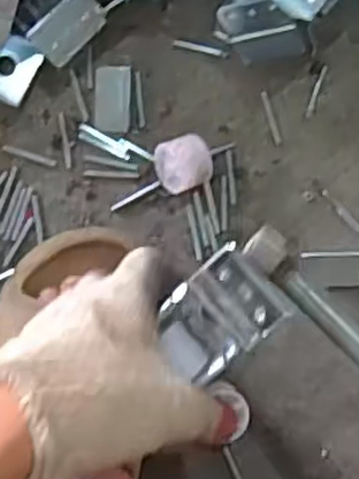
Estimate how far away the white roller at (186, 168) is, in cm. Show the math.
Endpoints: (155, 173), (211, 154)
Actual size ≈ 4.0 cm
Apparent size = √((211 - 155)² + (173 - 154)²) = 59 px
Focal length ≈ 790 px
Depth = focal length × actual size / apparent size = 790 × 4.0 / 59 = 53.6 cm
